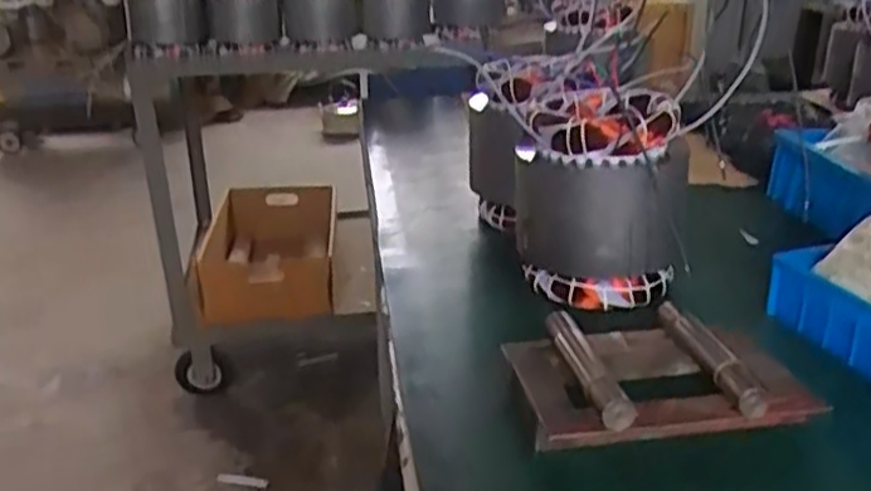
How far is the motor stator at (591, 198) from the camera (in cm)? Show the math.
Edges: (601, 88), (601, 310)
Actual size ≈ 21.4 cm
Size in pixels = 310 − 88 = 222 px
Focal length ≈ 830 px
Depth = focal length × actual size ÷ size in pixels = 830 × 21.4 ÷ 222 = 80.0 cm
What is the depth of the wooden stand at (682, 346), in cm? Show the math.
Edges: (533, 443), (830, 409)
Actual size ≈ 21.8 cm
Size in pixels = √((830 − 533)² + (443 − 409)²) = 299 px
Depth = focal length × actual size ÷ size in pixels = 830 × 21.8 ÷ 299 = 60.5 cm
